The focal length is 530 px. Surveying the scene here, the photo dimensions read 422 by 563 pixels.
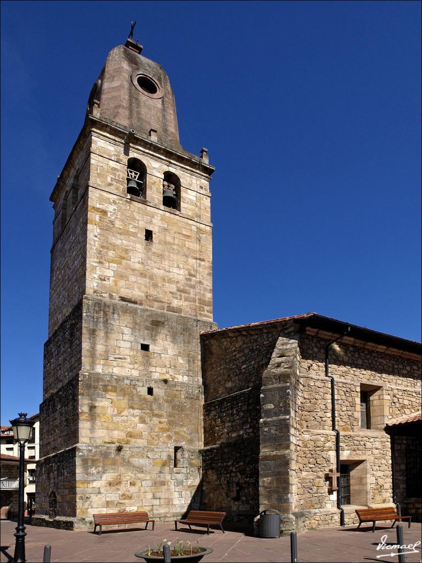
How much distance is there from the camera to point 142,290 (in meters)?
17.1

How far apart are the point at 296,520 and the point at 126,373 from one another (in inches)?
252

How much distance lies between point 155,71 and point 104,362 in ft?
41.6

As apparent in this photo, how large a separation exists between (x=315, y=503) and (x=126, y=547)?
4.75 m

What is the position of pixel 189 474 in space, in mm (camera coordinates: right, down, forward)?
(-632, 5768, 15773)

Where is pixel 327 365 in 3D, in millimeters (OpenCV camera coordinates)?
(3169, 2274, 14336)

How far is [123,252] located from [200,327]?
3573 mm

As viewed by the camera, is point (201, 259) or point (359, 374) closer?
point (359, 374)

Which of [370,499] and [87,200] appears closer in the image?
[370,499]

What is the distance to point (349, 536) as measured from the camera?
37.7 ft

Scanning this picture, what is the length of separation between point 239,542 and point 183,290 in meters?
8.94

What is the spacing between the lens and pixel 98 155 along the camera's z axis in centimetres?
1780

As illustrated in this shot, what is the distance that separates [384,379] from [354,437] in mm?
2312

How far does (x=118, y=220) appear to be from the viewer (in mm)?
17406

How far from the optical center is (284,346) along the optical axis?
45.4 ft

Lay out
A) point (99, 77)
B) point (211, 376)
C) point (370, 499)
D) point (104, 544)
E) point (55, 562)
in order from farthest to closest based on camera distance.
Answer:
point (99, 77), point (211, 376), point (370, 499), point (104, 544), point (55, 562)

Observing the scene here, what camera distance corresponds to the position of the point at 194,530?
13109 mm

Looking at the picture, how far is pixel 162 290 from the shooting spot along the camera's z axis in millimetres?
17625

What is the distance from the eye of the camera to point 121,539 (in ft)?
39.4

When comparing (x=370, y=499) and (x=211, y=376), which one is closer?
(x=370, y=499)

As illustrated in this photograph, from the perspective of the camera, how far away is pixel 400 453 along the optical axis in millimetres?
15125

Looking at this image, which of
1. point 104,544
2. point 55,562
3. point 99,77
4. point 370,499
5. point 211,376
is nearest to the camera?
point 55,562

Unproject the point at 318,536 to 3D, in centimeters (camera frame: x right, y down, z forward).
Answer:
(232, 548, 1134)
